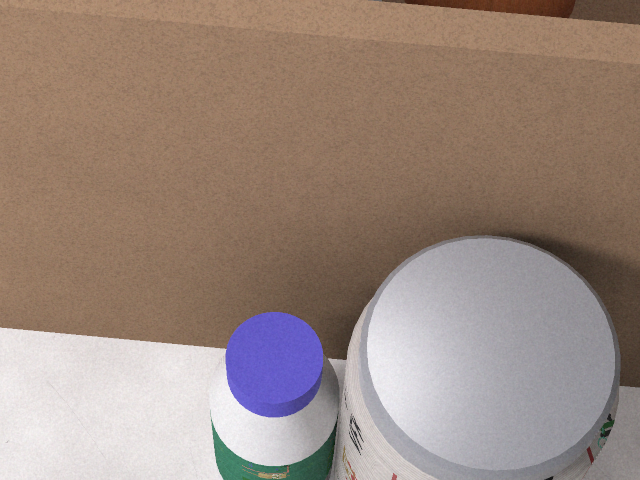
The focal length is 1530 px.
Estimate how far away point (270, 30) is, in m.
0.385
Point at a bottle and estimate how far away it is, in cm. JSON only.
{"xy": [274, 403], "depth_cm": 46.3}
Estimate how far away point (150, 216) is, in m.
0.486
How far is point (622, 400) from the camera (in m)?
0.578
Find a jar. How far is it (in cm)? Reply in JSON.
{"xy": [479, 369], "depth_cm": 44.4}
